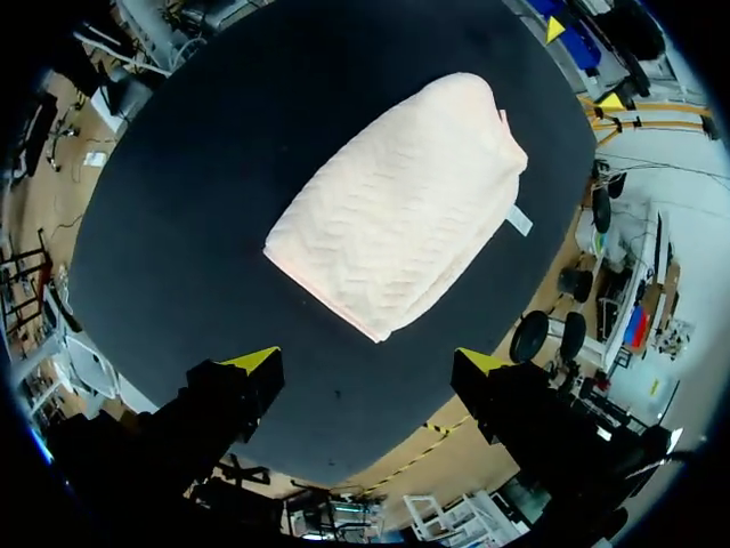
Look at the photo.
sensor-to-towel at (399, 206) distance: 24.7 cm
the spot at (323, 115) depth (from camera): 23.4 cm
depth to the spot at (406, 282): 27.5 cm
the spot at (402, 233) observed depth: 25.7 cm
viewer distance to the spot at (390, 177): 23.5 cm
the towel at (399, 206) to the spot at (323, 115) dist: 14.1 cm
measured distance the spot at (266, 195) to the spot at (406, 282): 18.7 cm
